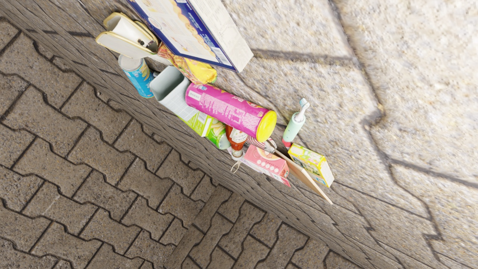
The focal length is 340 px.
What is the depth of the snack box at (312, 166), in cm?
85.5
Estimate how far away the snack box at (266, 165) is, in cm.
90.6
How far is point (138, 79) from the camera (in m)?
1.008
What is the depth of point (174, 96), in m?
0.819
